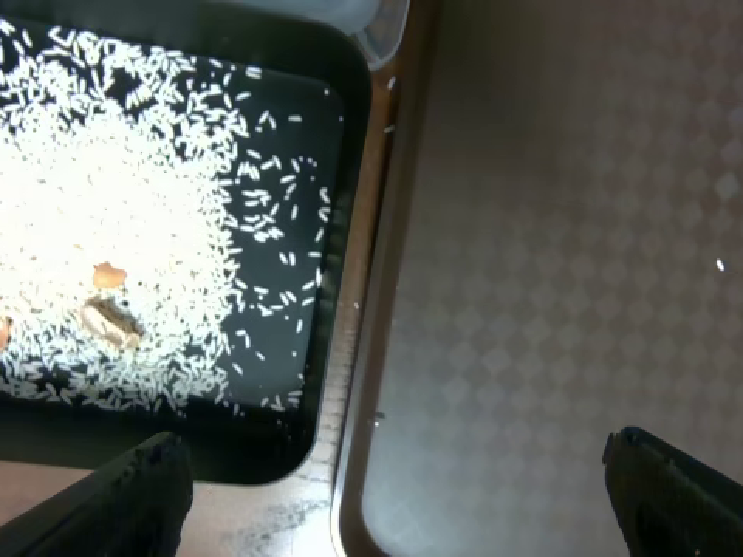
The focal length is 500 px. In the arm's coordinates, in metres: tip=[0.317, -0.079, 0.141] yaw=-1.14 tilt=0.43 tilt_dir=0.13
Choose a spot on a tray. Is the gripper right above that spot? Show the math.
Tray: at (245, 427)
Spot straight below the gripper: (351, 335)
Offset right in the picture ~ -0.050 m
Offset up in the picture ~ -0.045 m
Picture right, in the arm's axes = (cos(yaw), sin(yaw)) = (cos(-1.14), sin(-1.14)) = (0.418, -0.909)
Picture up, in the arm's axes = (-sin(yaw), cos(yaw)) = (0.909, 0.418)
Move = offset right * picture right + offset up * picture up = -0.050 * (0.418, -0.909) + (-0.045) * (0.909, 0.418) = (-0.062, 0.027) m
Goal = tip + move = (0.317, -0.079) + (-0.062, 0.027) = (0.255, -0.052) m
Distance to move = sqrt((-0.062)**2 + 0.027**2) = 0.068 m
Lined up (within 0.02 m)? 0.068 >= 0.02, so no
